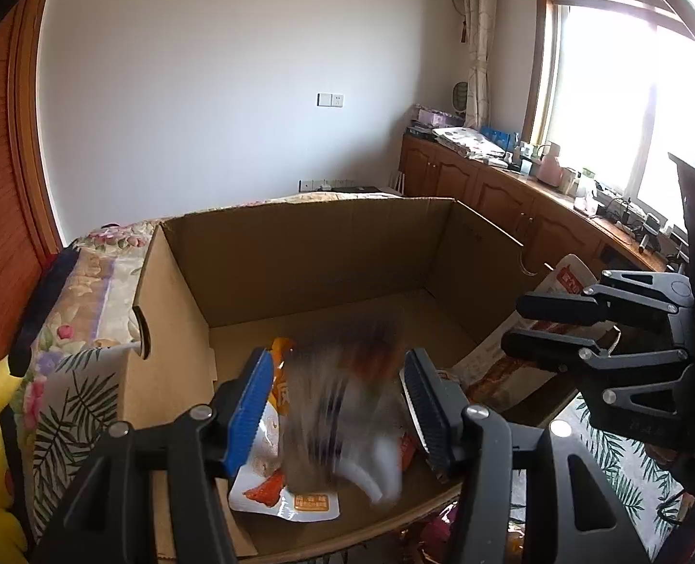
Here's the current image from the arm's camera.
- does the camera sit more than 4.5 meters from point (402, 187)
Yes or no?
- no
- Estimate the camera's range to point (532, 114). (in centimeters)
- I'd estimate 132.9 centimeters.
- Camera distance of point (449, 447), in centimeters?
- Point (449, 447) sits about 6.9 centimeters away.
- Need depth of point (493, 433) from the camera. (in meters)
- Depth: 0.067 meters.
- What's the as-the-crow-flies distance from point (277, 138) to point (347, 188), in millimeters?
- Around 618 millimeters, point to point.
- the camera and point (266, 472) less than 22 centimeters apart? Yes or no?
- yes
